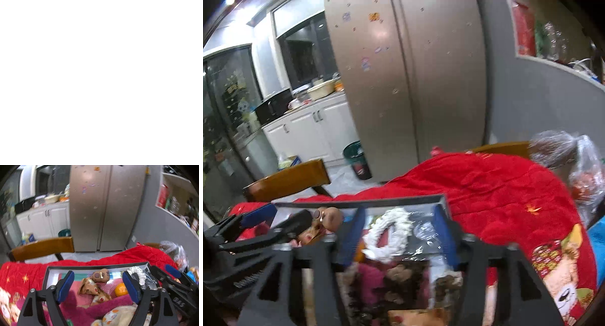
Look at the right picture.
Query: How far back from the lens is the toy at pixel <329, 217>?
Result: About 190mm.
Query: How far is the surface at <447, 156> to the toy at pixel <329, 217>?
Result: roughly 202mm
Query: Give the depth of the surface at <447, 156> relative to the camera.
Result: 246mm, roughly.
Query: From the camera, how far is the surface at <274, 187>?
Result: It's roughly 403mm from the lens.
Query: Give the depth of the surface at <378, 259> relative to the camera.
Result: I'd estimate 145mm.
